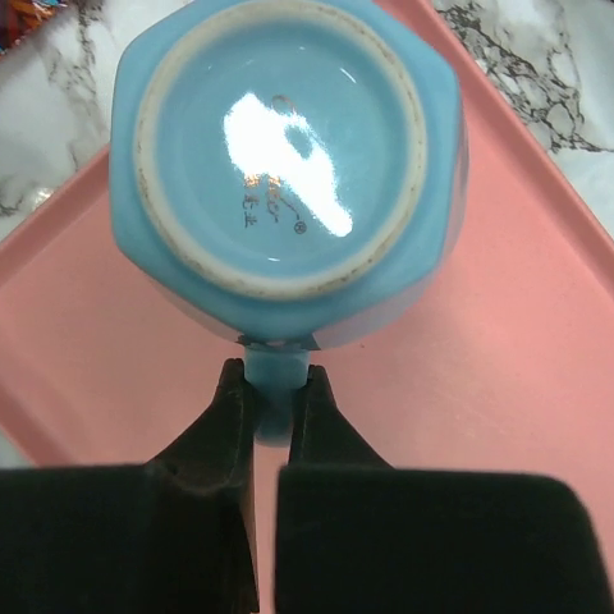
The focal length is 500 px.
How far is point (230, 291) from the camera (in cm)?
8.2
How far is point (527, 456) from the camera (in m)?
0.199
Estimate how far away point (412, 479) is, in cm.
3.4
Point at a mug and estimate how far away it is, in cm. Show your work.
Position in the image: (291, 147)
Edge pixels: (160, 284), (413, 33)
Apparent size = √((413 - 160)² + (284 - 33)²) = 356 px
Real size ≈ 5.9 cm
Depth = focal length · real size / apparent size = 500 · 5.9 / 356 = 8.3 cm
